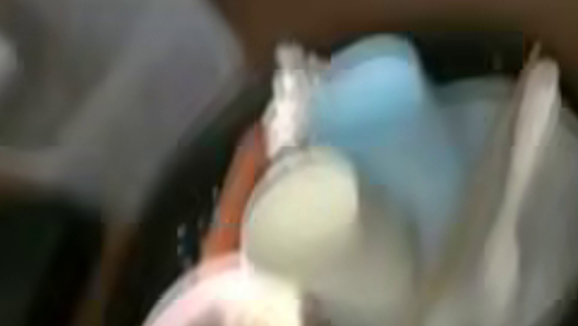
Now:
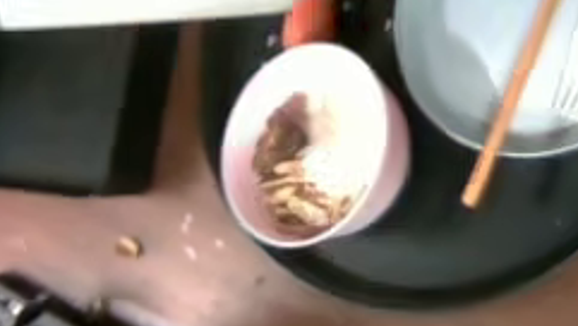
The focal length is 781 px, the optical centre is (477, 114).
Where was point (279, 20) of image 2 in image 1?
[198, 245]
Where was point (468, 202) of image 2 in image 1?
out of view
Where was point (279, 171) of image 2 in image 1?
out of view
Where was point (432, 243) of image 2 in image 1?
out of view
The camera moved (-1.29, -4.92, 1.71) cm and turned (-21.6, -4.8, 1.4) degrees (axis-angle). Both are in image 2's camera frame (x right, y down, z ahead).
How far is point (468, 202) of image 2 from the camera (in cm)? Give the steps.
In image 1: out of view, so can't triangulate
Depth by eye: about 42.5 cm
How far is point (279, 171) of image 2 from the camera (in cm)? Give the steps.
In image 1: out of view, so can't triangulate
Depth by eye: about 48.0 cm
